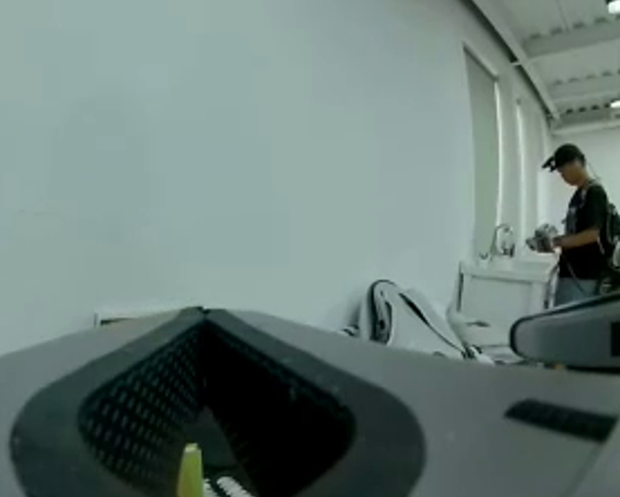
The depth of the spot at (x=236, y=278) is 97 centimetres.
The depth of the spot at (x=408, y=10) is 160 centimetres.
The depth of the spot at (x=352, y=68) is 126 centimetres.
